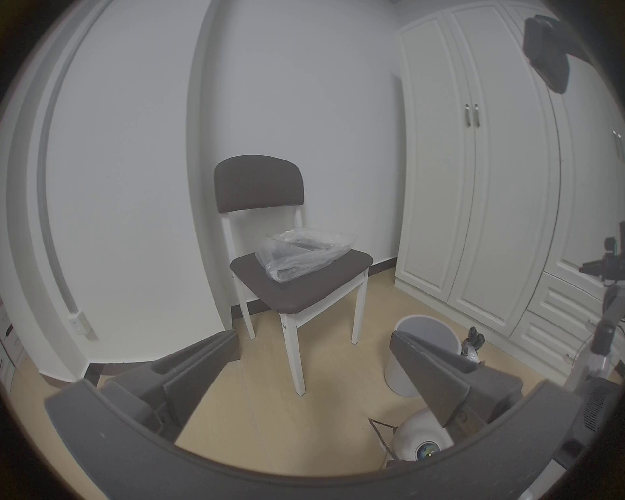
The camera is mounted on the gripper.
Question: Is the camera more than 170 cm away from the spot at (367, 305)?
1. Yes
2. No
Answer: 2

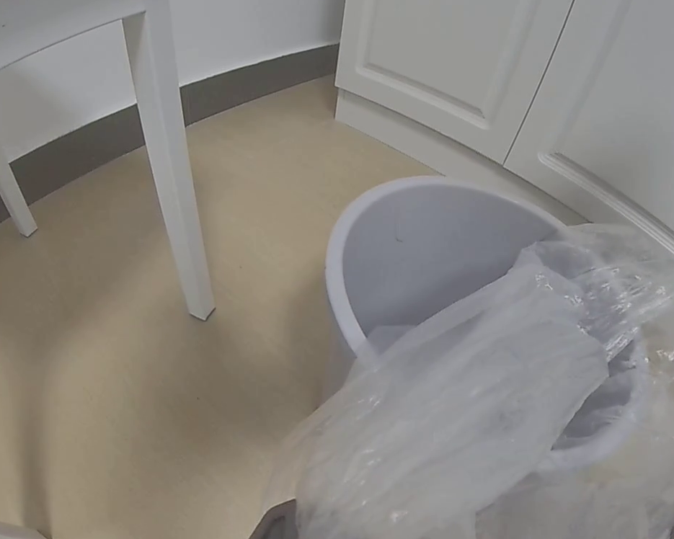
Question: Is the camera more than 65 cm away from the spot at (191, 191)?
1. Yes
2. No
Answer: 2

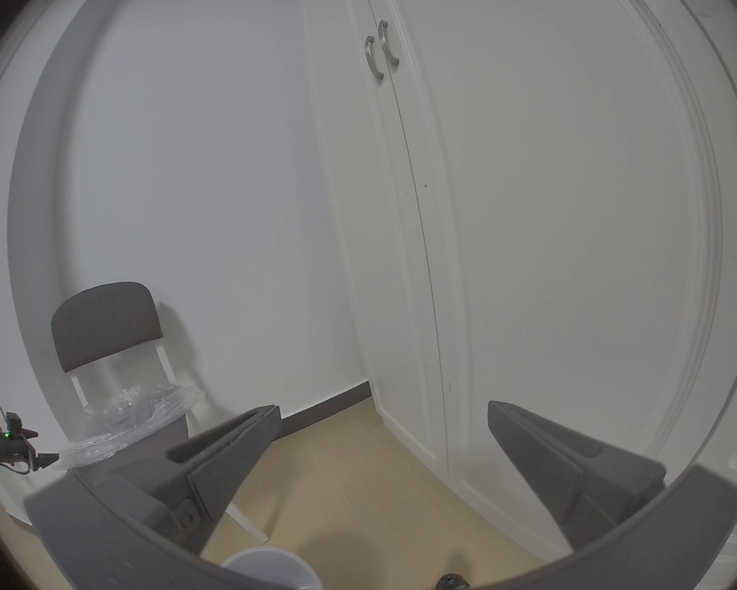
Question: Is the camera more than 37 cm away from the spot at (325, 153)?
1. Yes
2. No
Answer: 1

